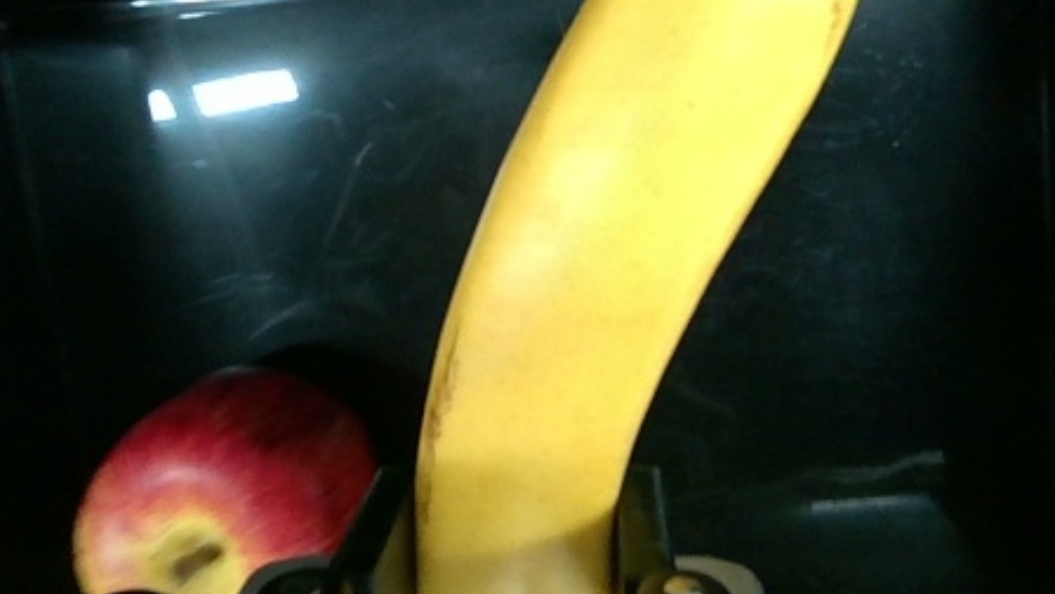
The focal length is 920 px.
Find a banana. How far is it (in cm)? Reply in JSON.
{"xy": [693, 60], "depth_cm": 12.0}
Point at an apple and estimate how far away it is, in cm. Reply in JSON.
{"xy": [248, 472], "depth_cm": 21.5}
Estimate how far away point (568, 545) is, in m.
0.14
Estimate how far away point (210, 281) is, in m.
0.27
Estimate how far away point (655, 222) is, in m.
0.12
